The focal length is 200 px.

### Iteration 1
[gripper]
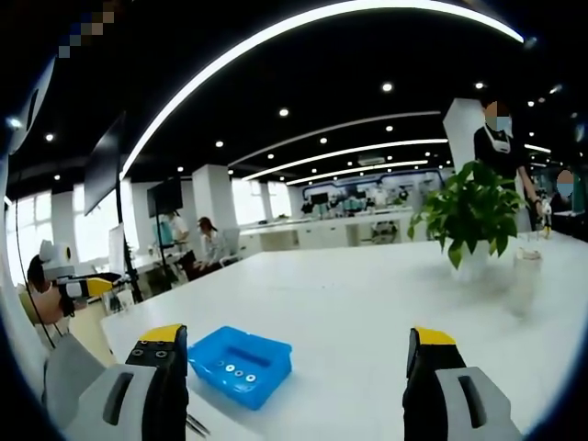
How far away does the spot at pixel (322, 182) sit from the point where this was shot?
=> It's 5.20 meters away.

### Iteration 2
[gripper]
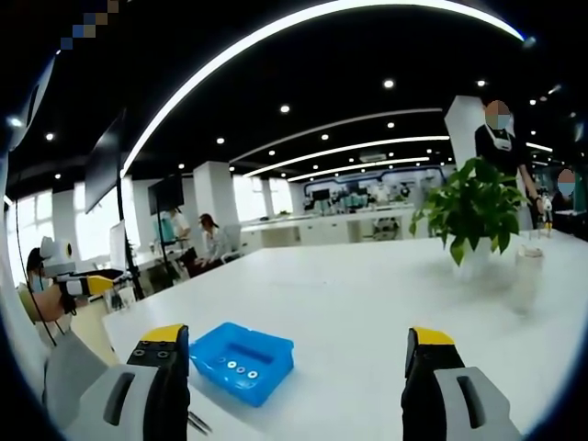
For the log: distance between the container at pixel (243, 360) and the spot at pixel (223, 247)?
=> Straight line: 2.14 meters.
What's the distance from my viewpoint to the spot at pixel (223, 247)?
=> Roughly 2.27 meters.
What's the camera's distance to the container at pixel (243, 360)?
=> It's roughly 0.29 meters from the lens.
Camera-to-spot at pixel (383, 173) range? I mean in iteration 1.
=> I'd estimate 4.75 meters.
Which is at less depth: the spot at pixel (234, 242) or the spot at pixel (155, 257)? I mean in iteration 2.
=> The spot at pixel (155, 257) is nearer.
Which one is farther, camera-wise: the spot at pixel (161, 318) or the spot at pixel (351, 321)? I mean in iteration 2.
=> The spot at pixel (161, 318) sits farther back.
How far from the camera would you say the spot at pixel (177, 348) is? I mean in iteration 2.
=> It's about 0.07 meters away.
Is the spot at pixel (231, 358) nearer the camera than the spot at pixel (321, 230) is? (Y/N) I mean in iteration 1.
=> Y
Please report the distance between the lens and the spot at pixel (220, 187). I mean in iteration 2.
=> Maybe 4.04 meters.
